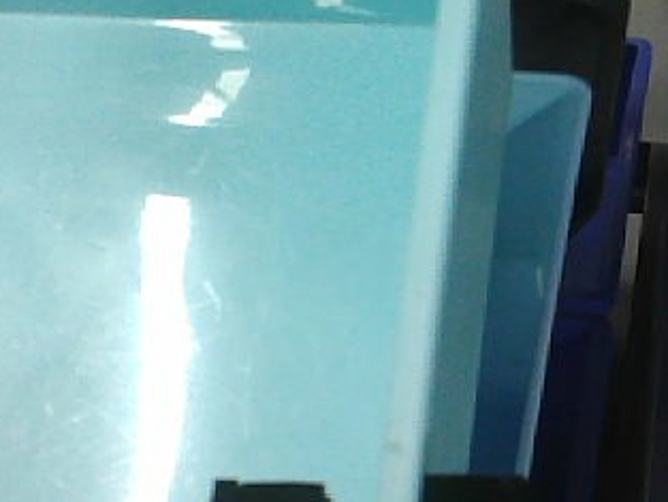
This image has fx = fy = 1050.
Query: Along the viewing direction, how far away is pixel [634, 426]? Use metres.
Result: 0.401 m from the camera.
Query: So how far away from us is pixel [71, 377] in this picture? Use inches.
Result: 8.5 in or so.
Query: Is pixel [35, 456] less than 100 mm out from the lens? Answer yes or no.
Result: No.
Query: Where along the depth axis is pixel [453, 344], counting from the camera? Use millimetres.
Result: It's 131 mm away.
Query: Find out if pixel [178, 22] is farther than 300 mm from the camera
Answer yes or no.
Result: No.
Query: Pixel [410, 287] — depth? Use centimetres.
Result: Pixel [410, 287] sits about 11.6 cm away.
